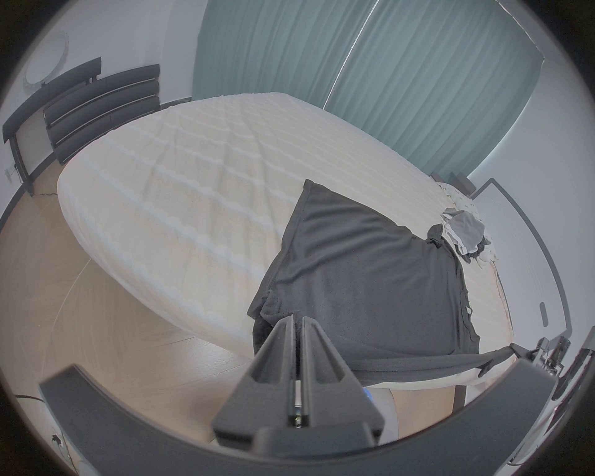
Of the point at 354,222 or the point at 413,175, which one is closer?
the point at 354,222

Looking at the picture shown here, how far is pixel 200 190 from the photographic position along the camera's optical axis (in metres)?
0.233

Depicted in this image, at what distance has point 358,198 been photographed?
385 mm

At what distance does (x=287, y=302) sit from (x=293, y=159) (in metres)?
0.343

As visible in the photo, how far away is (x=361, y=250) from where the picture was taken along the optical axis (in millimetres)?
273

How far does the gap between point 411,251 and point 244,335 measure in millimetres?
382

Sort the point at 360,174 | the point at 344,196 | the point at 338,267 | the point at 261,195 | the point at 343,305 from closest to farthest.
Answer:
the point at 343,305 < the point at 338,267 < the point at 261,195 < the point at 344,196 < the point at 360,174

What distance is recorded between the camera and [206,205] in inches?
8.71

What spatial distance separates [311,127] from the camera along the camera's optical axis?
23.83 inches

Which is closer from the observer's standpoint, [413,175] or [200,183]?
[200,183]

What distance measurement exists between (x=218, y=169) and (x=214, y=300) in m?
0.235

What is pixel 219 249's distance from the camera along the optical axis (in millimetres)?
195

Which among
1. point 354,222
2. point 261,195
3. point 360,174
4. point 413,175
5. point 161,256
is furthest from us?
point 413,175

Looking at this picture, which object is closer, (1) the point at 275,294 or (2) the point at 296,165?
(1) the point at 275,294

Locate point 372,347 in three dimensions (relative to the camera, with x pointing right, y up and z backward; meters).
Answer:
(0.105, -0.152, -0.185)

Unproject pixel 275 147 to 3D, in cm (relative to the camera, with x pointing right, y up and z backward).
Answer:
(-5.5, 23.8, -38.8)

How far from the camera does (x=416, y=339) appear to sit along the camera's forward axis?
0.687ft

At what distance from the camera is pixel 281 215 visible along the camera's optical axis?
0.264 metres

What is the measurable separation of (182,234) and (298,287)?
0.169 metres

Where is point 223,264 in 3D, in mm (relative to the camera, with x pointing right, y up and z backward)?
(-90, -32, -187)

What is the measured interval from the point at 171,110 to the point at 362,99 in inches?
59.11

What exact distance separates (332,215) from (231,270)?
206 mm

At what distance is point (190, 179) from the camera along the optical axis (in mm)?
238
